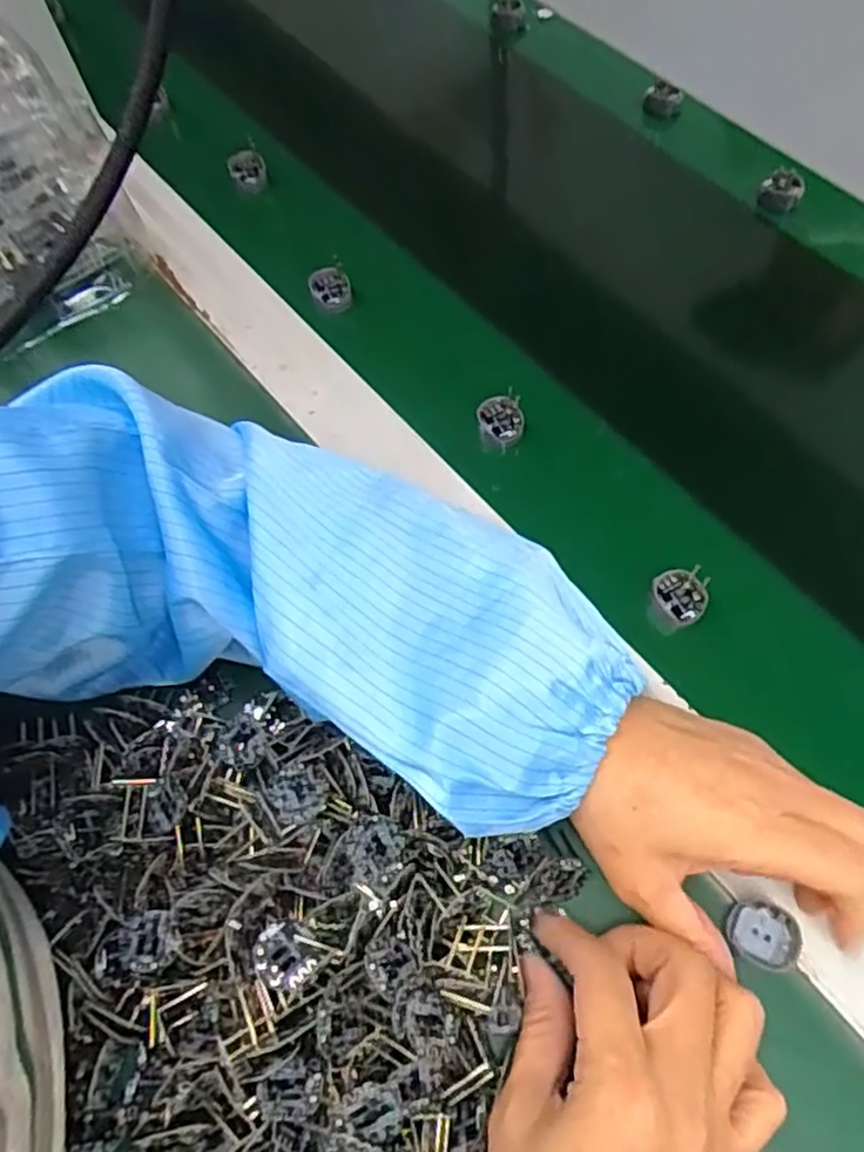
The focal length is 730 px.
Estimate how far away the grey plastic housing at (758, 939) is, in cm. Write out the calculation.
Opposite edges: (724, 934), (802, 935)
Real size ≈ 3.2 cm
Size in pixels = √((802 − 724)² + (935 − 934)²) = 78 px
Distance = focal length × real size / size in pixels = 730 × 3.2 / 78 = 29.9 cm
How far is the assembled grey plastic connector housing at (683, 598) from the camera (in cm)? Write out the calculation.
Opposite edges: (673, 568), (673, 632)
Real size ≈ 3.3 cm
Size in pixels = 632 − 568 = 64 px
Distance = focal length × real size / size in pixels = 730 × 3.3 / 64 = 37.6 cm
